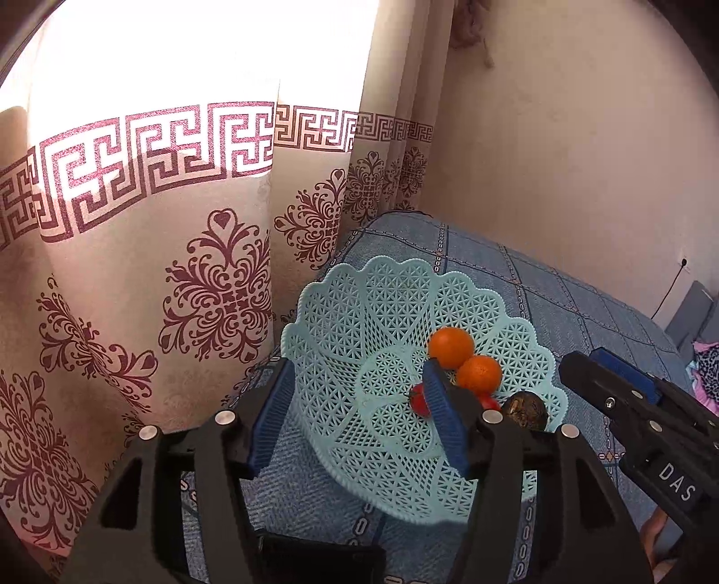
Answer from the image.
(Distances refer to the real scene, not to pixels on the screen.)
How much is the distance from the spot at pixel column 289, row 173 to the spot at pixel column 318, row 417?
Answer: 25.1 cm.
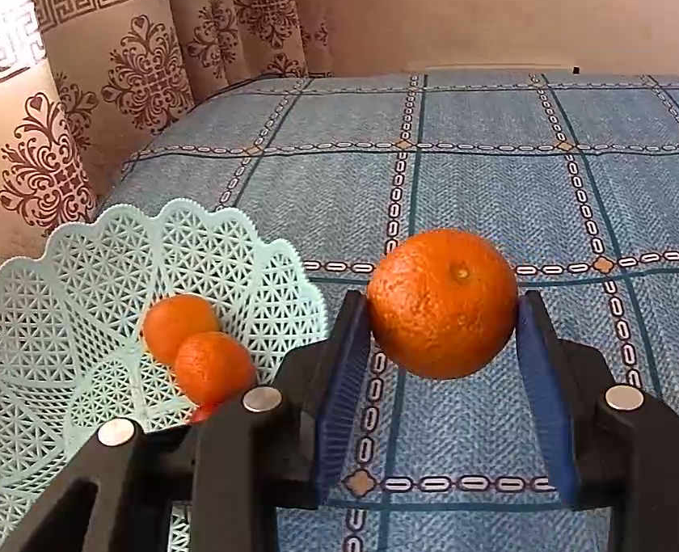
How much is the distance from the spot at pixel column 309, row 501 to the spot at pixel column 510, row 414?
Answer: 16.2 cm.
